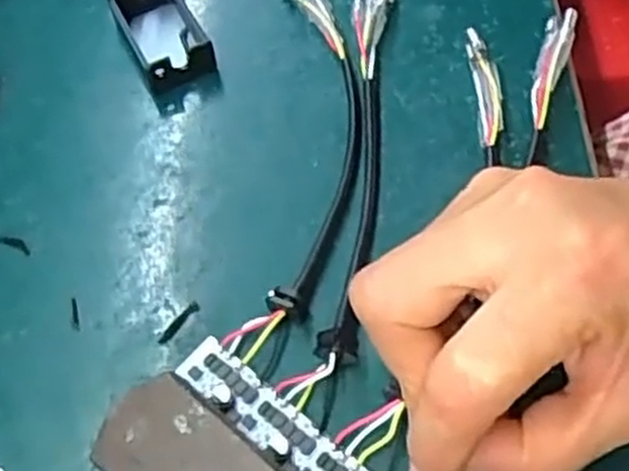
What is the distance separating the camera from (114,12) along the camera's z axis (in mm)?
348

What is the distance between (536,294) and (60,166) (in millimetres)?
202

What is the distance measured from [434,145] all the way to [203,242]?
0.095m

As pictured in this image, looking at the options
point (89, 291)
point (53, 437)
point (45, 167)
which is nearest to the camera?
point (53, 437)

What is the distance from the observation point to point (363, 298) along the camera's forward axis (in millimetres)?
219

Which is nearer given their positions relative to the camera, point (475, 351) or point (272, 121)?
point (475, 351)

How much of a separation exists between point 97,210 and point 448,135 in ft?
0.449

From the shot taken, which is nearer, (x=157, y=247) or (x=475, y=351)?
(x=475, y=351)

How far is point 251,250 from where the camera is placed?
292 mm

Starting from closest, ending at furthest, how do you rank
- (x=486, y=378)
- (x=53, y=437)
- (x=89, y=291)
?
(x=486, y=378), (x=53, y=437), (x=89, y=291)

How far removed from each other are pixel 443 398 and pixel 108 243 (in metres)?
0.148

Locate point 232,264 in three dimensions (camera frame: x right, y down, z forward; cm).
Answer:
(-2.9, 1.0, 28.9)

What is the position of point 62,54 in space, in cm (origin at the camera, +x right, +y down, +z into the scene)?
(-11.3, -8.1, 35.7)

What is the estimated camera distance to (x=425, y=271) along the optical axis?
0.213m

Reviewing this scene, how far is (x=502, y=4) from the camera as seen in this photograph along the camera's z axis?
1.143ft

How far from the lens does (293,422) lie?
25.3 centimetres

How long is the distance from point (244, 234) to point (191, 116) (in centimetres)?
6.2

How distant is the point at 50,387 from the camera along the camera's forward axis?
0.877 feet

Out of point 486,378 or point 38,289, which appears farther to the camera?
point 38,289

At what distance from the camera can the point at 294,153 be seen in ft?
1.032

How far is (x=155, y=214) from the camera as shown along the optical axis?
11.86 inches

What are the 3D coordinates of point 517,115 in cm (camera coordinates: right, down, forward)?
(7.8, -4.6, 31.5)

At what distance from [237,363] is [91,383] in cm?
4.9
